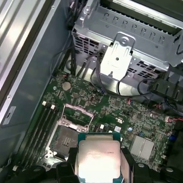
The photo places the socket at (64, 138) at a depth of thirty-three centimetres.
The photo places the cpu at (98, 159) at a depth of fifteen centimetres.
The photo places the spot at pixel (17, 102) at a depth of twenty-four centimetres.
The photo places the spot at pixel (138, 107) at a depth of thirty-five centimetres.
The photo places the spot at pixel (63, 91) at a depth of thirty-five centimetres.
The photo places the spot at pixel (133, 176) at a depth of ten centimetres.
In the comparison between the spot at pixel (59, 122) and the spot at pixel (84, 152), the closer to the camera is the spot at pixel (84, 152).
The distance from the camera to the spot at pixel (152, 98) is thirty-five centimetres.
